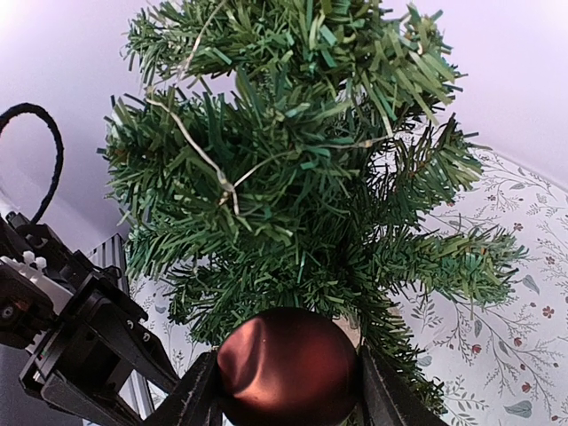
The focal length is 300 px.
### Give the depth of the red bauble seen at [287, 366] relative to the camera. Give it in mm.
Close to 73 millimeters.

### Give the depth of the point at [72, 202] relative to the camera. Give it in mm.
Close to 571 millimeters.

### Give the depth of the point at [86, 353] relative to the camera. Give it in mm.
Close to 145 millimeters.

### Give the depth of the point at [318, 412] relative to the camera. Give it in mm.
Close to 70 millimeters.

